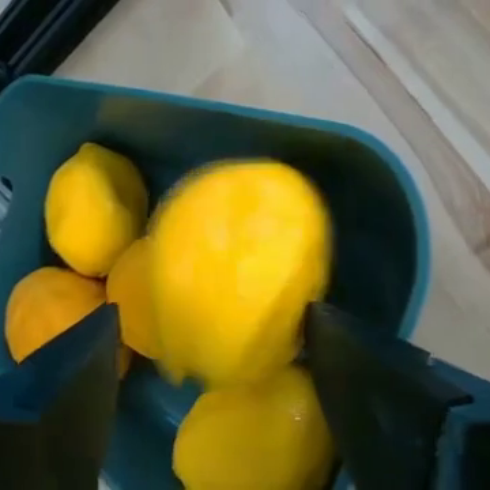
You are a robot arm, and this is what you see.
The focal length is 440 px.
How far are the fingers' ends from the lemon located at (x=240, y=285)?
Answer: About 1.0 centimetres straight-line.
